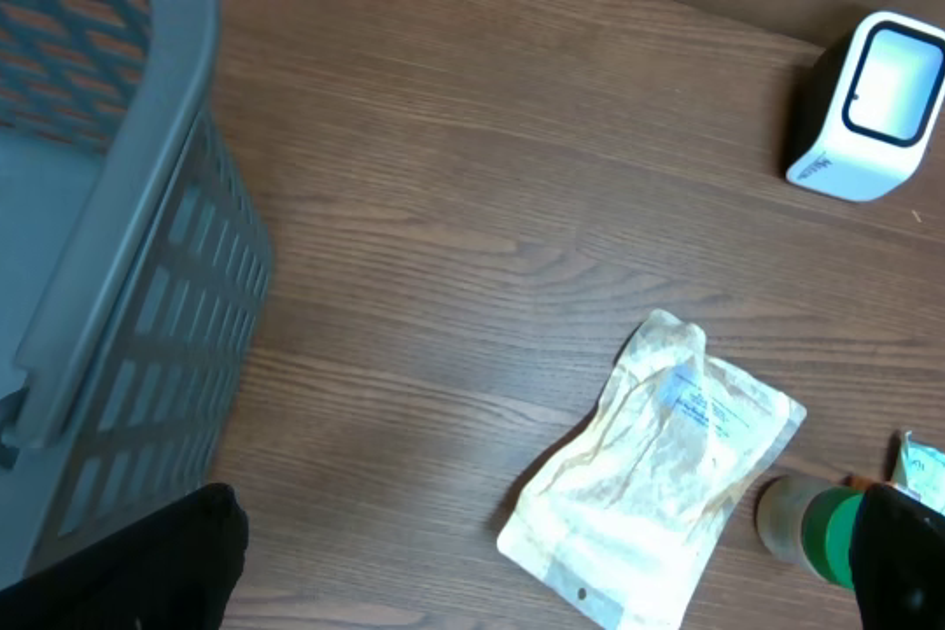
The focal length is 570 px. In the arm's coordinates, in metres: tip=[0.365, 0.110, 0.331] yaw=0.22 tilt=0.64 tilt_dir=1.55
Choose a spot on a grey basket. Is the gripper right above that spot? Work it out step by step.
Grey basket: at (118, 245)
Going straight down, the gripper lands at: (442, 432)
Gap right in the picture ≈ -0.102 m
Gap up in the picture ≈ 0.062 m
Picture right, in the arm's axes = (cos(yaw), sin(yaw)) = (cos(0.22), sin(0.22)) = (0.976, 0.218)
Picture up, in the arm's axes = (-sin(yaw), cos(yaw)) = (-0.218, 0.976)
Move = gap right × picture right + gap up × picture up = -0.102 × (0.976, 0.218) + 0.062 × (-0.218, 0.976) = (-0.113, 0.038) m
Target = tip + move = (0.365, 0.110) + (-0.113, 0.038) = (0.252, 0.148) m
Distance to move = √((-0.113)² + 0.038²) = 0.119 m
Lined up (within 0.02 m)? 0.119 ≥ 0.02, so no
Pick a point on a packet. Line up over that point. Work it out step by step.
Packet: at (627, 504)
Going straight down, the gripper lands at: (442, 432)
Gap right in the picture ≈ 0.133 m
Gap up in the picture ≈ -0.051 m
Picture right, in the arm's axes = (cos(yaw), sin(yaw)) = (cos(0.22), sin(0.22)) = (0.976, 0.218)
Picture up, in the arm's axes = (-sin(yaw), cos(yaw)) = (-0.218, 0.976)
Move = gap right × picture right + gap up × picture up = 0.133 × (0.976, 0.218) + (-0.051) × (-0.218, 0.976) = (0.141, -0.021) m
Target = tip + move = (0.365, 0.110) + (0.141, -0.021) = (0.506, 0.089) m
Distance to move = √(0.141² + (-0.021)²) = 0.143 m
Lined up before moving (within 0.02 m)? 0.143 ≥ 0.02, so no
